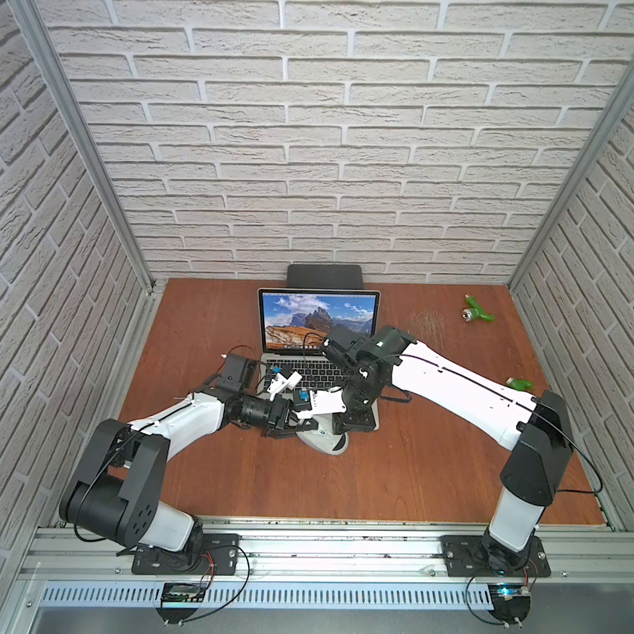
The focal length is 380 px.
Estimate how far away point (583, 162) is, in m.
0.92
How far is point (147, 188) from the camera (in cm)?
101.3
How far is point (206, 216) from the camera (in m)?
1.08
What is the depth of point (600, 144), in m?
0.88
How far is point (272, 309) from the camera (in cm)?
96.5
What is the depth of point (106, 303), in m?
1.03
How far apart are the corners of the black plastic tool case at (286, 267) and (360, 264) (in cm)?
23.1
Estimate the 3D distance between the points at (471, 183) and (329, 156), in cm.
37.8
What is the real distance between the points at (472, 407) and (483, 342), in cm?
67.5
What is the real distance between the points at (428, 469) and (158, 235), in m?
0.97
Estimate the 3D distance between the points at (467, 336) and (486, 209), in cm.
36.0
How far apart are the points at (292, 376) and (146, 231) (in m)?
0.66
